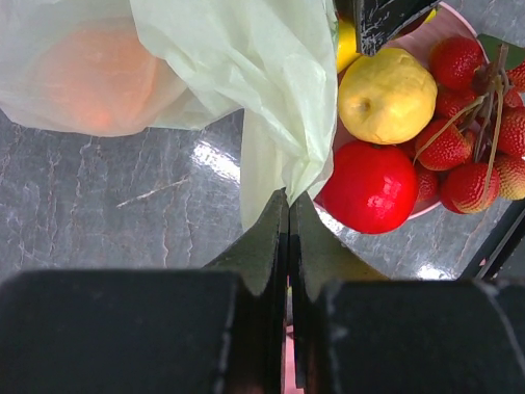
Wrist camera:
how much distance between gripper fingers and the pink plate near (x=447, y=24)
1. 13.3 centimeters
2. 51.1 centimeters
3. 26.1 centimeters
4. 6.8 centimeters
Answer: 3
